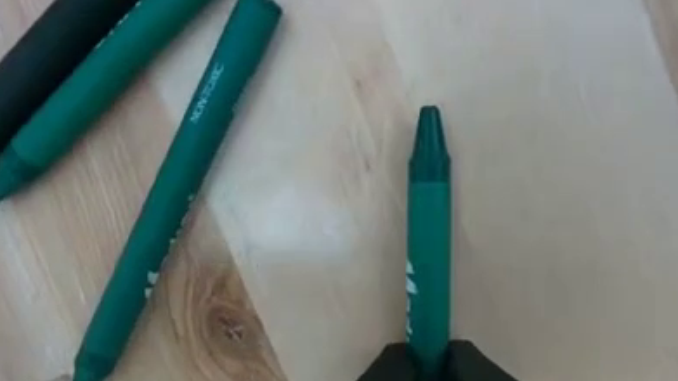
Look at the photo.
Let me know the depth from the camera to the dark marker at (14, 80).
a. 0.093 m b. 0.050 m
a
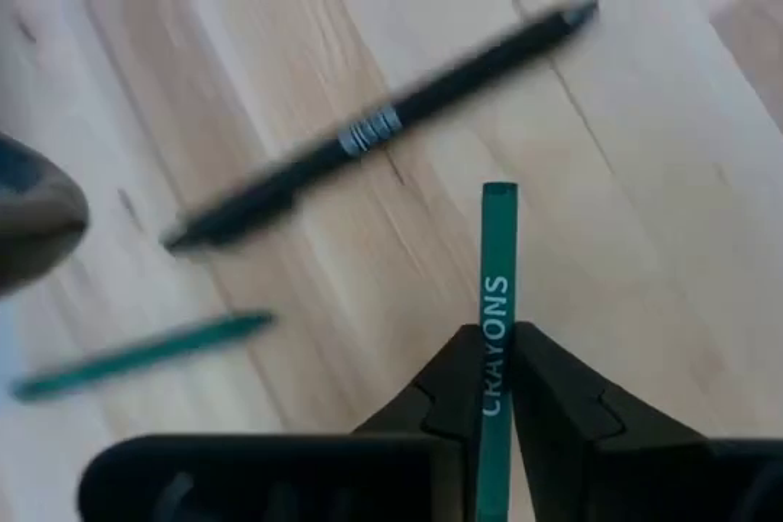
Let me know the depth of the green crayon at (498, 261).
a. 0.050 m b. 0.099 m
b
